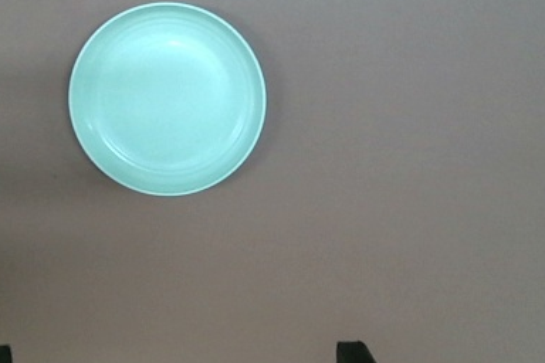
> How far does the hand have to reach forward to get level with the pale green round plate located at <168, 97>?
42.3 cm
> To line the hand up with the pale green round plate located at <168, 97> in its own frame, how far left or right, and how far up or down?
Left by 4.1 cm and up by 5.4 cm
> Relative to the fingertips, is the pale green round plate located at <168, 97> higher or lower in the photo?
Higher
